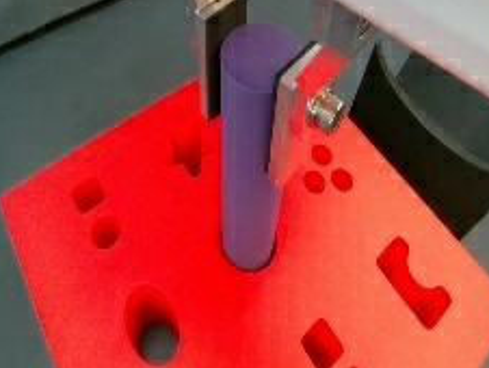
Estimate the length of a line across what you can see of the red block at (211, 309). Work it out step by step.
True span ≈ 23.9 cm
Edges: (55, 365), (442, 227)
Span in pixels = sqrt((442 - 55)^2 + (365 - 227)^2) = 411 px
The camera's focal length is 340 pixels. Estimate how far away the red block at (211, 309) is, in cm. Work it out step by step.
Distance = focal length * true span / span in pixels = 340 * 23.9 / 411 = 19.8 cm
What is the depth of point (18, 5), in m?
0.322
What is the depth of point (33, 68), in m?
0.322
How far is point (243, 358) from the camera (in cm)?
17.9
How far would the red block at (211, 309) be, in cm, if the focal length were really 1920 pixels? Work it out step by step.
Distance = focal length * true span / span in pixels = 1920 * 23.9 / 411 = 111.6 cm
